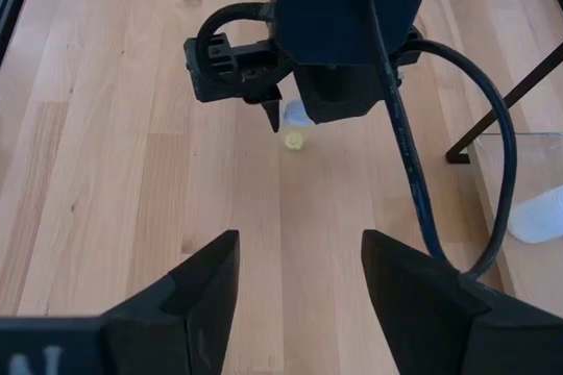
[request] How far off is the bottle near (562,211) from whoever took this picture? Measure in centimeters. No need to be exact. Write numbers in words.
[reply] twenty-four centimetres
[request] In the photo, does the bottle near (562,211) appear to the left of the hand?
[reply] nope
